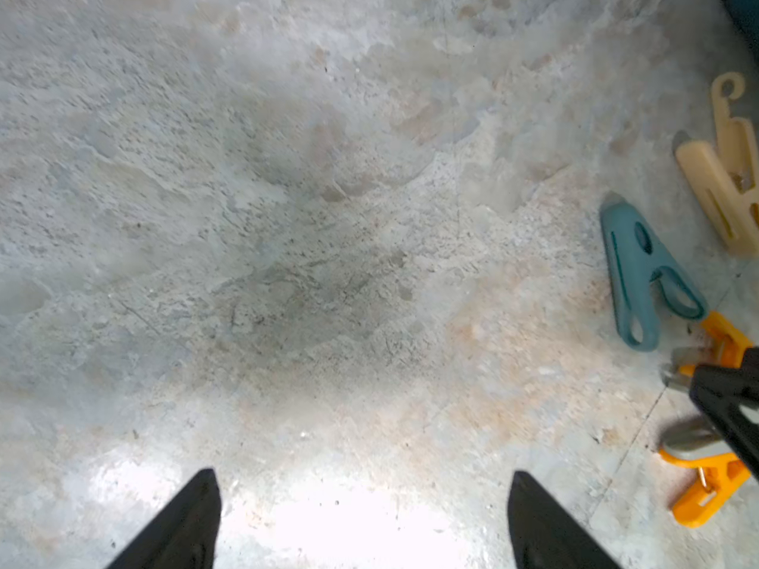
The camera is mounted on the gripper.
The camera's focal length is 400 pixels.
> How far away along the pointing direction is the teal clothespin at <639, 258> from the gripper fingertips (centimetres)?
8.2
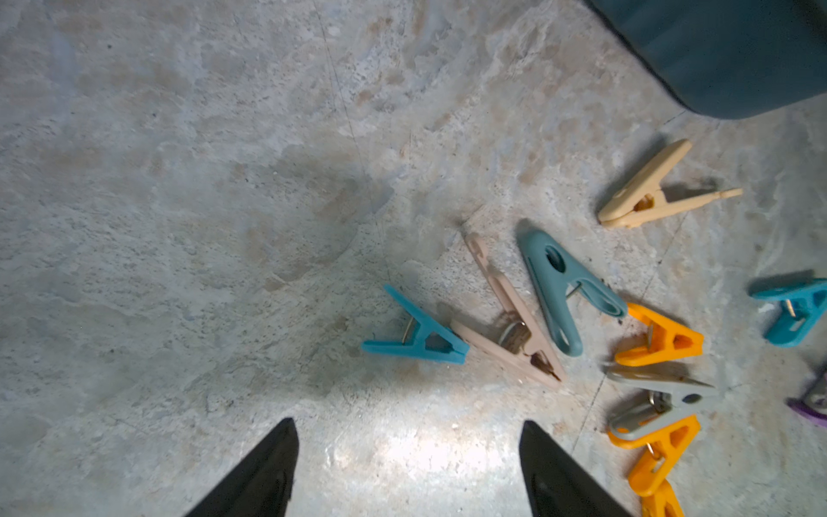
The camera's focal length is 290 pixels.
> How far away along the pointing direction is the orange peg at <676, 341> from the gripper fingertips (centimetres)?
5.8
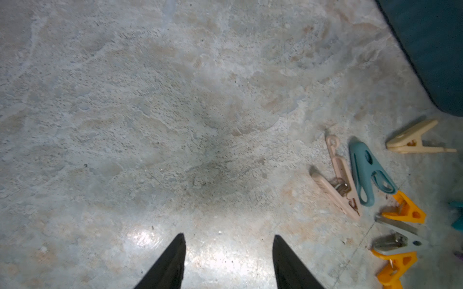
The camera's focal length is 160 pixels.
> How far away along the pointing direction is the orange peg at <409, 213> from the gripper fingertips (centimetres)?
5.6
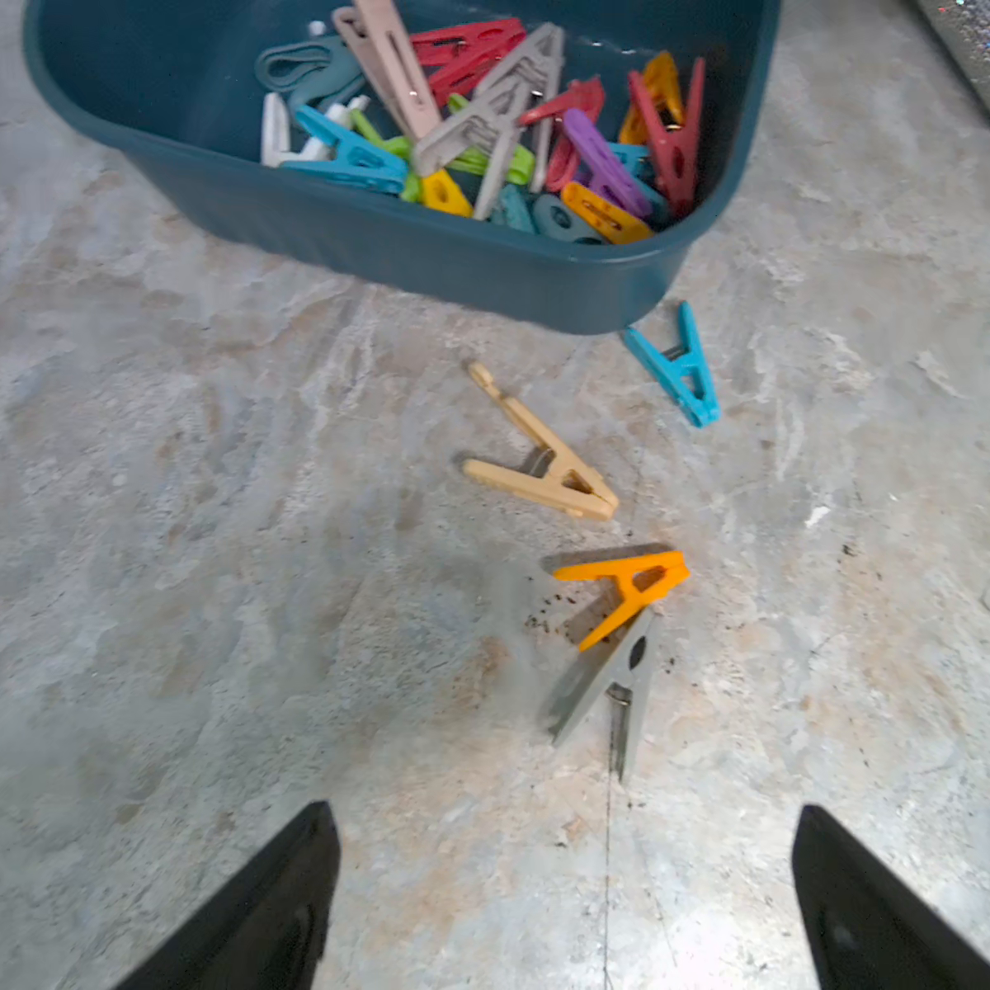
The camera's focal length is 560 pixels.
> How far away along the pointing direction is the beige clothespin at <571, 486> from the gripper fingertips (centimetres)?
13.2
